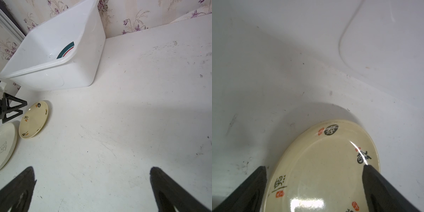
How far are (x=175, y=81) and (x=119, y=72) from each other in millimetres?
158

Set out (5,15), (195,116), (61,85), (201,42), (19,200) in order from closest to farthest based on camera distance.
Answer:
(19,200) < (195,116) < (201,42) < (61,85) < (5,15)

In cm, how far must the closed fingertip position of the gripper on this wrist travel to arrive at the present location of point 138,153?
20.0

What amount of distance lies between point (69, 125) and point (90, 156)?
12.0 centimetres

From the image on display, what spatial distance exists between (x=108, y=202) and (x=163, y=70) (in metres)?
0.329

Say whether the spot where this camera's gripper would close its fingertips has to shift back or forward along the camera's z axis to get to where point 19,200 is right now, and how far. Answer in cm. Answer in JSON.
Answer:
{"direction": "back", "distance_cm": 2.1}

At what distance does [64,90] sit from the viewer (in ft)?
1.559

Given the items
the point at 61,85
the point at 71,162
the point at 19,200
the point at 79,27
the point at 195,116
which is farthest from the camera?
the point at 79,27

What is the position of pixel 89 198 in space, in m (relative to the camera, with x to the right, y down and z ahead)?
(-0.038, 0.190, 0.260)

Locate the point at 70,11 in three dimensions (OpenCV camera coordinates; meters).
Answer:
(-0.152, -0.373, 0.488)

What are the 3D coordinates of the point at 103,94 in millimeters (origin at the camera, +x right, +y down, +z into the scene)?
(-9, -36, 386)

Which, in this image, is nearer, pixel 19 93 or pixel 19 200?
pixel 19 200

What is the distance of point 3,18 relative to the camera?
1.915ft

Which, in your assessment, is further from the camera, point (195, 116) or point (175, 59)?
point (175, 59)

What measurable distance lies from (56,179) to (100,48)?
42.9 centimetres

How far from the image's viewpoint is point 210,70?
0.305 metres

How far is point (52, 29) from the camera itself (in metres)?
0.564

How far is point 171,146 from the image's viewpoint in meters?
0.258

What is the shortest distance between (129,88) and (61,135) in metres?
0.248

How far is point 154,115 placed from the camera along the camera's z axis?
30.0 cm

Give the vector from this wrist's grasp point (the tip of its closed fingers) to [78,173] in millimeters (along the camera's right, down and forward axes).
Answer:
(-59, 107, 198)

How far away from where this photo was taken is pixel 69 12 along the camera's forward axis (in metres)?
0.491

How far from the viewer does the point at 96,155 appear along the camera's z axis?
0.979 ft

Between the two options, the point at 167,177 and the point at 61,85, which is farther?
the point at 61,85

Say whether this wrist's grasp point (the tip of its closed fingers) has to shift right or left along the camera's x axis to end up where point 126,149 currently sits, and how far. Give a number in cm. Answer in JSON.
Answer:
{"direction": "right", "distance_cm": 5.7}

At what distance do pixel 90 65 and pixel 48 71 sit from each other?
5.40 inches

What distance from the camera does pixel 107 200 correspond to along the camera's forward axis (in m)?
0.247
